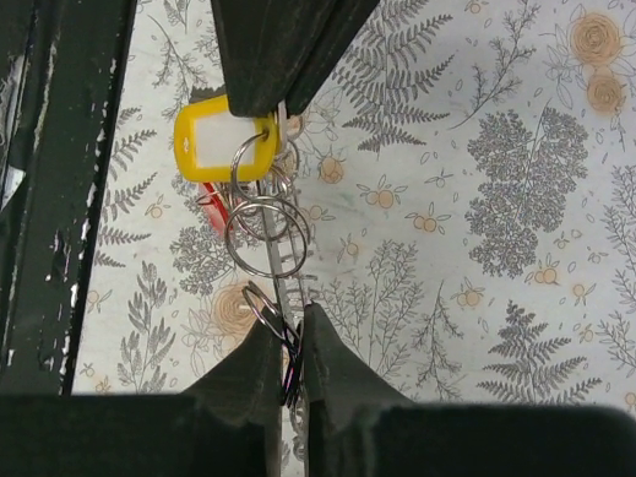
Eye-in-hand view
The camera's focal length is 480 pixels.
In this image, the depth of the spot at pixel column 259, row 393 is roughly 80 mm.
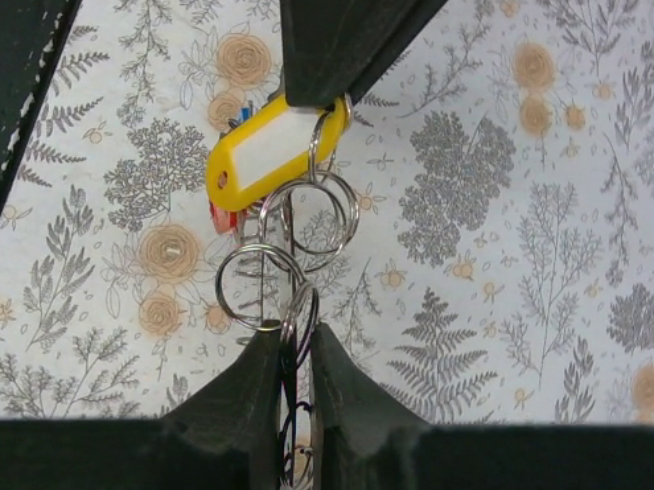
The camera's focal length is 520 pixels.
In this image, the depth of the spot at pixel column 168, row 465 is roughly 40 mm.
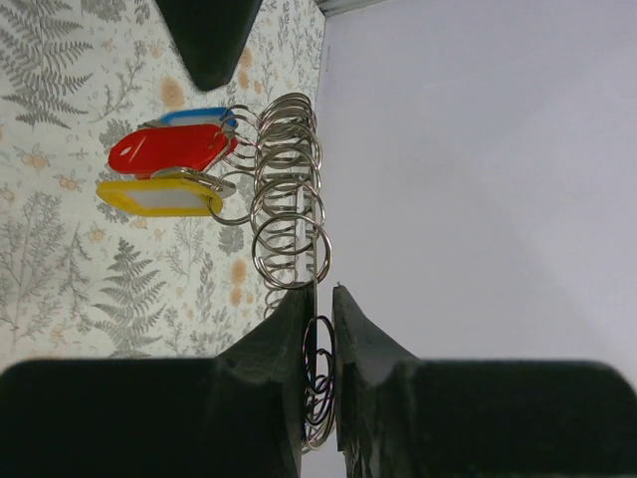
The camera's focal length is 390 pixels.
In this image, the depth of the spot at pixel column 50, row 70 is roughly 384 mm.
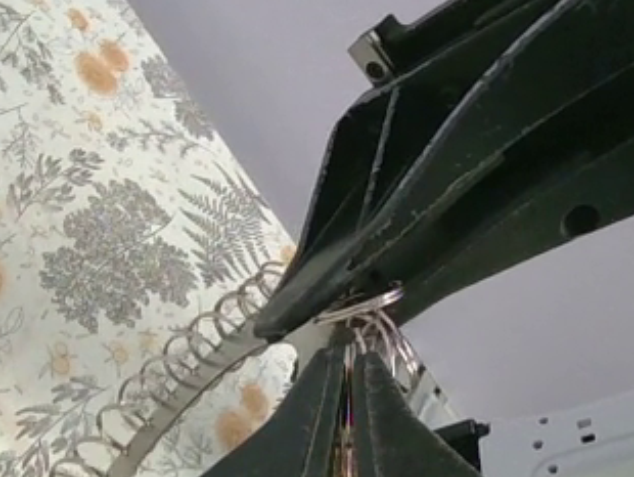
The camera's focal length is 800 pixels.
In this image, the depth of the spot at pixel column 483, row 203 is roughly 199 mm.
